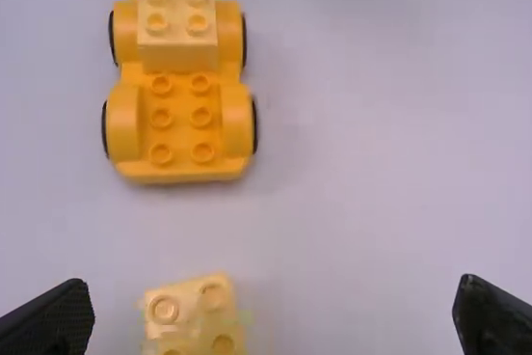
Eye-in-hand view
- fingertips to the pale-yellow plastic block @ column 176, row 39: 10.5 cm
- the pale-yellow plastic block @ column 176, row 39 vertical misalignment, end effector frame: 5.1 cm up
